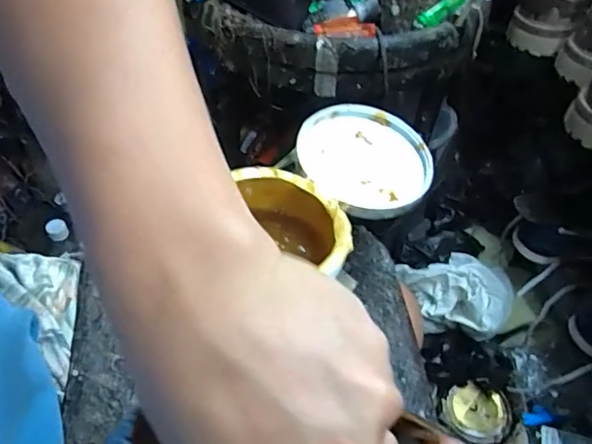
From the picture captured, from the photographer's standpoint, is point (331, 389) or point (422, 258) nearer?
point (331, 389)

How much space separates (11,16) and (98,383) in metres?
0.235

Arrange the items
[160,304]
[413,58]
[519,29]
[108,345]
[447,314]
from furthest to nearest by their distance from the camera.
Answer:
[447,314] > [519,29] > [413,58] > [108,345] > [160,304]

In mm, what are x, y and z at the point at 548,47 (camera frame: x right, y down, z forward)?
(307, -212, 630)

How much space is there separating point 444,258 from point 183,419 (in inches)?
28.17

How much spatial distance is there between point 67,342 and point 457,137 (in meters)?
0.998

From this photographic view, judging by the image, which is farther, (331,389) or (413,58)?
(413,58)

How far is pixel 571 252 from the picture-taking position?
71.1 centimetres

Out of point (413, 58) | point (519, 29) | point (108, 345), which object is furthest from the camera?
point (519, 29)

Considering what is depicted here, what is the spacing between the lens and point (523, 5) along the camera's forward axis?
0.631 metres

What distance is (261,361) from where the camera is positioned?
158mm

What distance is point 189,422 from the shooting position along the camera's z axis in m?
0.157

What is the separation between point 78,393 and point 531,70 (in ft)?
3.121

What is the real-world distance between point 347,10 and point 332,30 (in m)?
0.038

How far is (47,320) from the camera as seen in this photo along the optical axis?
0.343 meters

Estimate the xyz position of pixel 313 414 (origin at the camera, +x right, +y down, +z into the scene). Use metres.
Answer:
(0.005, 0.059, 0.157)

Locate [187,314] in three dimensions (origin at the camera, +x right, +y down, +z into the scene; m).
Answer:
(-0.034, 0.029, 0.158)

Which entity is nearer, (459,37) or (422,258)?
(459,37)

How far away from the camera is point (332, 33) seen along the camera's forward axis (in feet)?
1.884

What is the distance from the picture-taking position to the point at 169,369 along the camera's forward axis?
0.518 feet

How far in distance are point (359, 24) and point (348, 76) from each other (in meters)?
0.059

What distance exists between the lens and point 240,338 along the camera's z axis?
0.518 feet

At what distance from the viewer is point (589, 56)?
1.886ft
